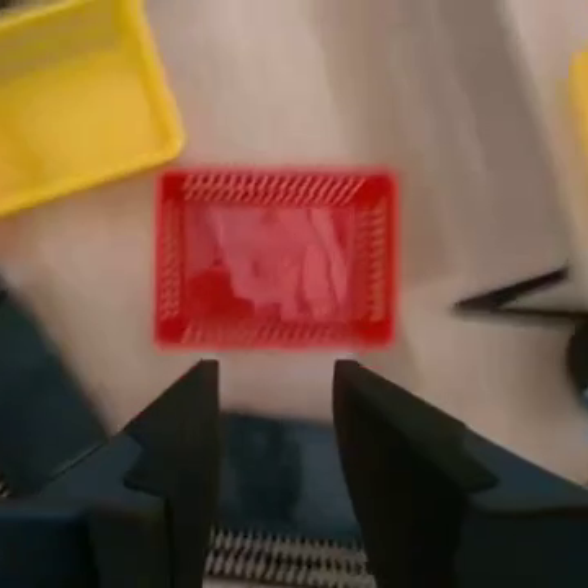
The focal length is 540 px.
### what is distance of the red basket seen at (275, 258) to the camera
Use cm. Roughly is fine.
Roughly 38 cm

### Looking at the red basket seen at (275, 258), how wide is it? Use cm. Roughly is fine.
Roughly 16 cm

